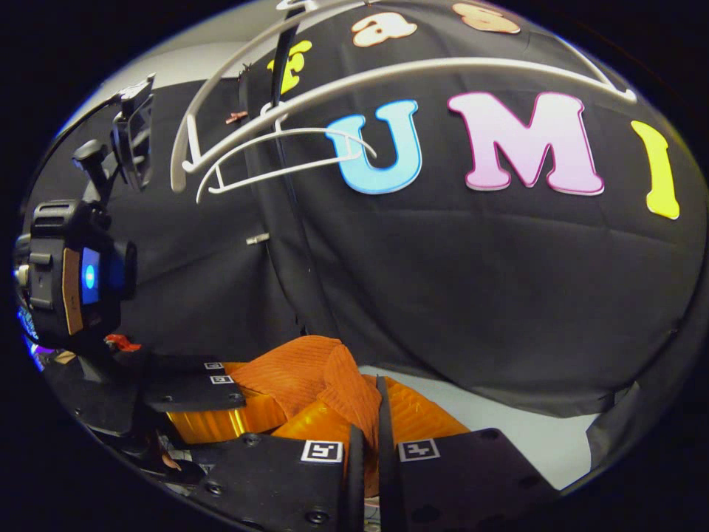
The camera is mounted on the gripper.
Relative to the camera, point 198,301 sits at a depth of 77 cm.
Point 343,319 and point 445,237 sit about 61 cm from each other.
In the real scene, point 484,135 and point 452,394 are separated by 103 cm, point to point.
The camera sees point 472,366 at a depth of 68 cm.
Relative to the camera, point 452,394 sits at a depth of 78 cm.
